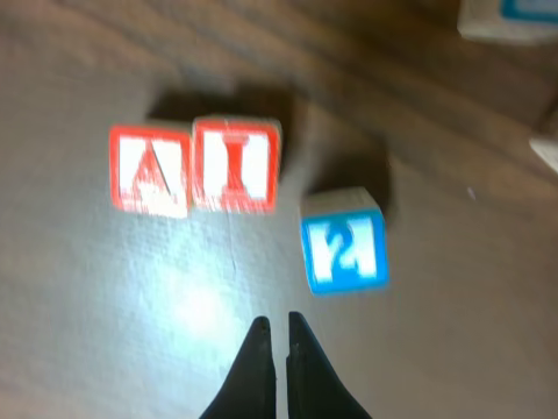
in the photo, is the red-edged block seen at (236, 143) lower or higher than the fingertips The red-edged block seen at (236, 143) is higher in the photo.
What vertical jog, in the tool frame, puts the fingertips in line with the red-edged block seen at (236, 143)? It's 3.7 centimetres up in the gripper's frame.
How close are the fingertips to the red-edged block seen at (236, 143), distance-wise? Something like 6.7 centimetres.
